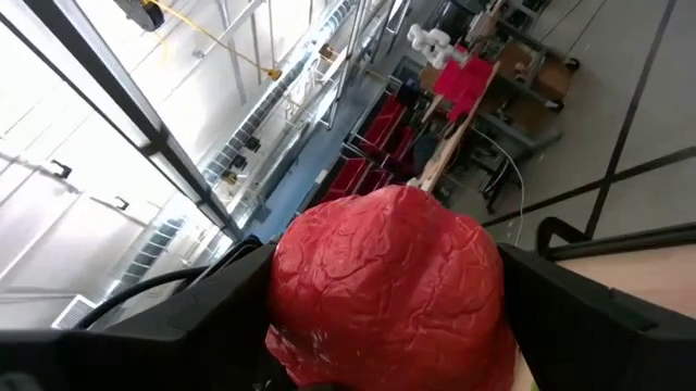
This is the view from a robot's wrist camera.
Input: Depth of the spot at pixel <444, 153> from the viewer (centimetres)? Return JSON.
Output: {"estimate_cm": 286.8}
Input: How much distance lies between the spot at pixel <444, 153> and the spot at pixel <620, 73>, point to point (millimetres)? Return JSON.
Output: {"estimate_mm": 1401}
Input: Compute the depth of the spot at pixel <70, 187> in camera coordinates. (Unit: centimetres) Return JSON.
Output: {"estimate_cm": 262.4}
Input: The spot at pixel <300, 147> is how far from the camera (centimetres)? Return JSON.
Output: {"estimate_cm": 518.4}
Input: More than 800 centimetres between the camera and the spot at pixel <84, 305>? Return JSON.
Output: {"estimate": false}
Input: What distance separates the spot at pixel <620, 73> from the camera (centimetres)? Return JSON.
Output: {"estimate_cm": 259.8}
